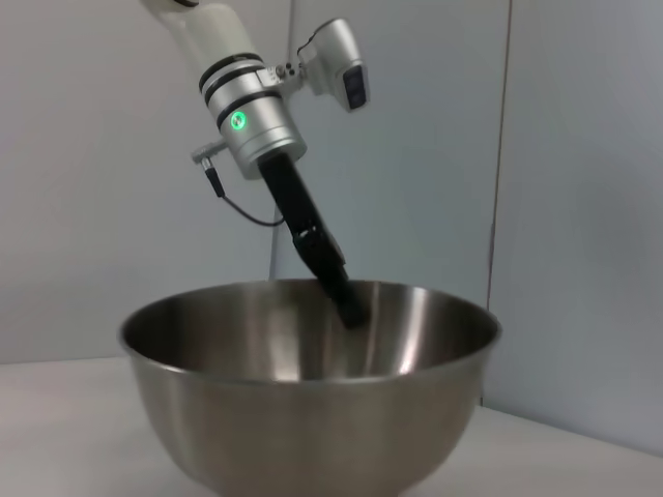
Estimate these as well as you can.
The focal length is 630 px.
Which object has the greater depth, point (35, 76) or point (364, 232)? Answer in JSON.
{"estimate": "point (364, 232)"}
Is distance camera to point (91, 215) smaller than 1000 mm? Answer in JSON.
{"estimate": true}
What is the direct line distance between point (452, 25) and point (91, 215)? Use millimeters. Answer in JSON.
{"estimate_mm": 491}
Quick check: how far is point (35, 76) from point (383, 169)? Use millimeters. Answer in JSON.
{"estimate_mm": 425}
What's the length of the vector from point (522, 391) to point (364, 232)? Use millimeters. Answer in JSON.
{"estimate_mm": 288}
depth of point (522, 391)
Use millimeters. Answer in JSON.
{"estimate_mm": 675}
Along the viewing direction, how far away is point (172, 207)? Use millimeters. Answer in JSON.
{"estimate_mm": 840}
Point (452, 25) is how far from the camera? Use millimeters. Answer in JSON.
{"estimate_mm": 743}
